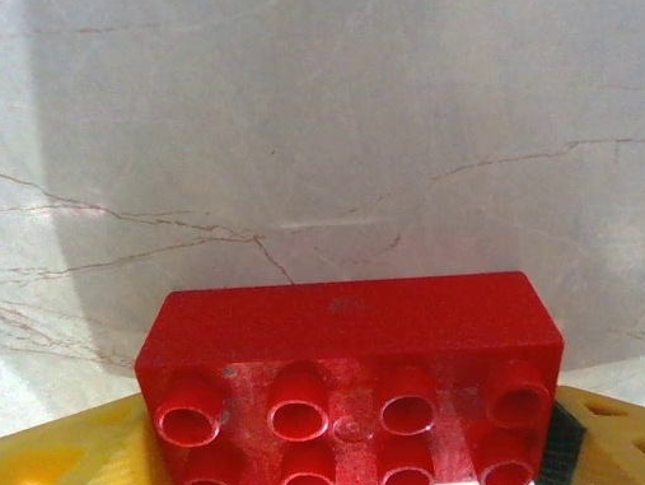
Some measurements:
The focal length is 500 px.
| the spot at [509, 8] depth | 6.6 cm |
| the spot at [475, 369] / the spot at [576, 210] distance | 3.2 cm |
| true distance the spot at [391, 36] to the spot at [213, 386] | 5.7 cm |
